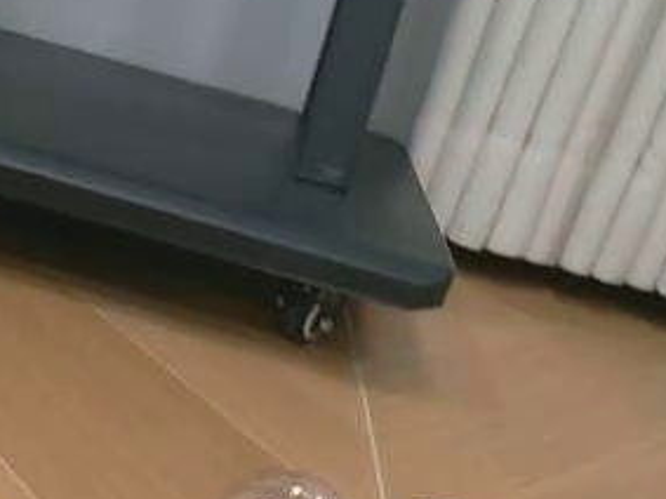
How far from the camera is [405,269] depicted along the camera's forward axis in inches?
22.14

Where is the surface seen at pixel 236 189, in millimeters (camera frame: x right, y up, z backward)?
(-63, 38, -596)

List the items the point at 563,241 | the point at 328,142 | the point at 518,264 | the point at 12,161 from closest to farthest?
the point at 12,161, the point at 328,142, the point at 563,241, the point at 518,264

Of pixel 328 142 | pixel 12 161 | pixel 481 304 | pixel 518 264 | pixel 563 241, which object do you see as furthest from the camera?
pixel 518 264

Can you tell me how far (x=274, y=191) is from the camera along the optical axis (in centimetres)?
61.6

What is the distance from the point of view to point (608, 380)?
74.7 cm

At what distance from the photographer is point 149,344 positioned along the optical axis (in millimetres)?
545

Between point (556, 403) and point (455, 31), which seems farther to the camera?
point (455, 31)

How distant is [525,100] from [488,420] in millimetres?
342

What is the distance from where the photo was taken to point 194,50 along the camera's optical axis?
3.174 feet

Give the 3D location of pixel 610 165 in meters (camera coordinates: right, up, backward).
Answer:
(0.236, 0.071, -0.866)

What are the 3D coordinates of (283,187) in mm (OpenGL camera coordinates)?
(-35, 42, -636)

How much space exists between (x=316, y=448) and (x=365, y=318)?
0.697 ft

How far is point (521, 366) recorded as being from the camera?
0.715 meters

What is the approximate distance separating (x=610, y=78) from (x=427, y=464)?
1.490ft

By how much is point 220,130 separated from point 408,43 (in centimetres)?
28.5

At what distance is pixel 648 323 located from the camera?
91.2cm

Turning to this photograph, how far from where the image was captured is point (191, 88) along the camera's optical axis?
895mm

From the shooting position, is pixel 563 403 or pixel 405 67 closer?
pixel 563 403

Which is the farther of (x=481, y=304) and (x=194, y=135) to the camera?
(x=481, y=304)

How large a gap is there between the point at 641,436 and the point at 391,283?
22.8cm

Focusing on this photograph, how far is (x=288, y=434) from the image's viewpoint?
1.649ft

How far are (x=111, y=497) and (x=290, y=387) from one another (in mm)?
180
